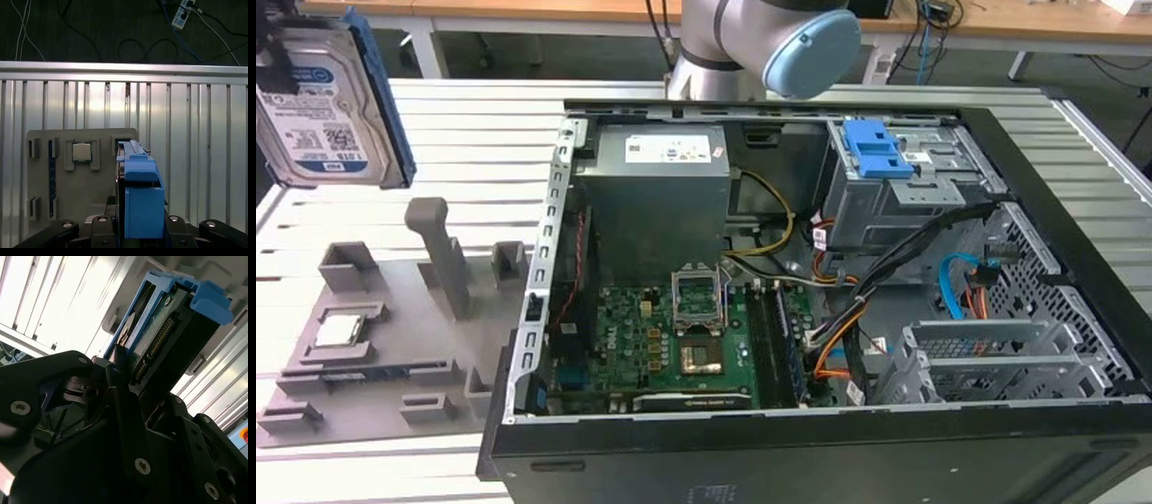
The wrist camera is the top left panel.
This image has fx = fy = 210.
The surface at (106, 28) is at a depth of one hundred twenty-six centimetres.
The distance from the camera to the blue carrier @ (139, 191) is eleven centimetres.
The surface at (185, 107) appears at a camera distance of forty-one centimetres.
The distance from the camera to the grey fixture @ (50, 144) is thirty-six centimetres.
The photo places the surface at (70, 101) at a depth of forty centimetres.
The estimated distance from the grey fixture @ (50, 144) to the surface at (106, 28) is one hundred nine centimetres.
